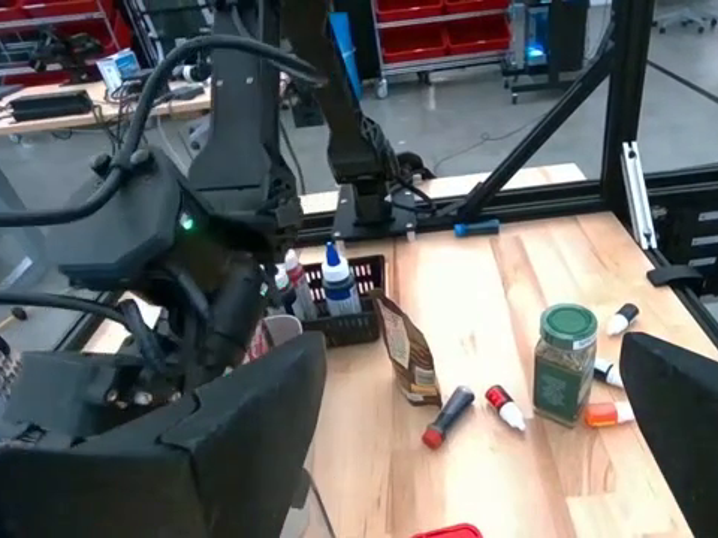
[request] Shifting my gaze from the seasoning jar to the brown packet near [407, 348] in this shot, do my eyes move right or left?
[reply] Left.
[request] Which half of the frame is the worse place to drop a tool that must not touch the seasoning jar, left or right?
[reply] Right.
